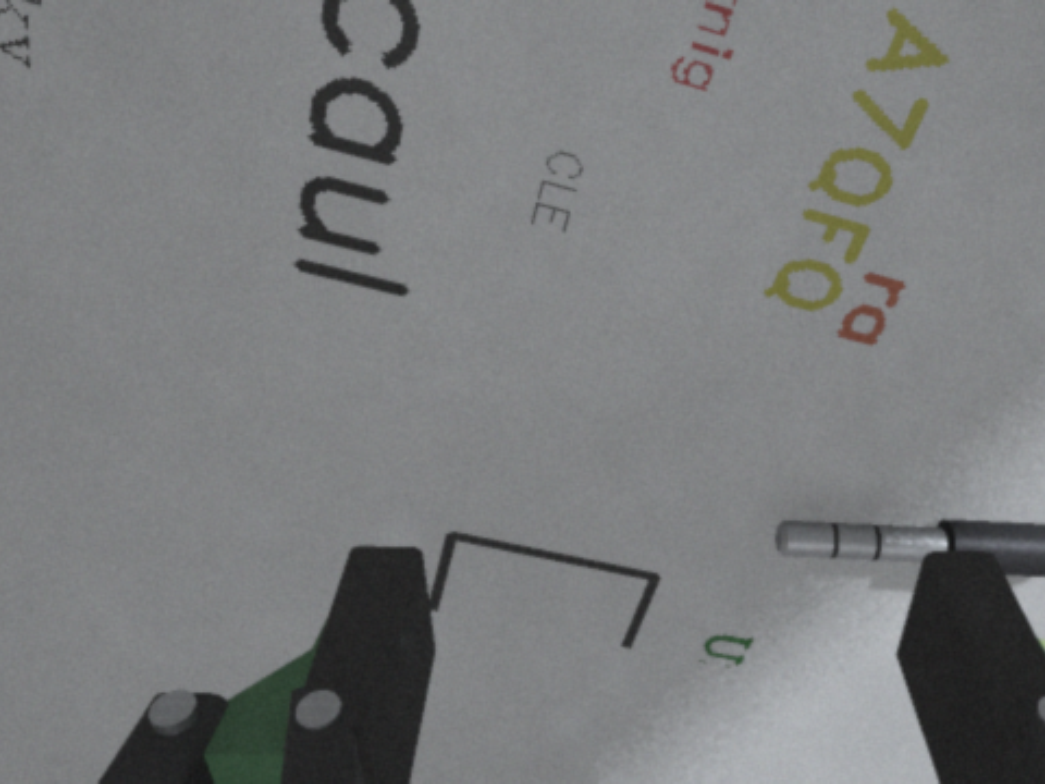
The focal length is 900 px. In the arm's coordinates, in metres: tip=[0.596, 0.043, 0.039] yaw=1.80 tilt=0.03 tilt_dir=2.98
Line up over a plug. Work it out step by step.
Plug: pixel (908, 543)
Where the gripper would land: (653, 446)
Gap right in the picture ≈ 0.045 m
Gap up in the picture ≈ -0.016 m
Picture right, in the arm's axes = (cos(yaw), sin(yaw)) = (cos(1.80), sin(1.80)) = (-0.227, 0.974)
Picture up, in the arm's axes = (-sin(yaw), cos(yaw)) = (-0.974, -0.227)
Move = gap right × picture right + gap up × picture up = 0.045 × (-0.227, 0.974) + (-0.016) × (-0.974, -0.227) = (0.005, 0.047) m
Goal = tip + move = (0.596, 0.043) + (0.005, 0.047) = (0.601, 0.090) m
Distance to move = √(0.005² + 0.047²) = 0.047 m
Lined up before moving (within 0.02 m)? 0.047 ≥ 0.02, so no
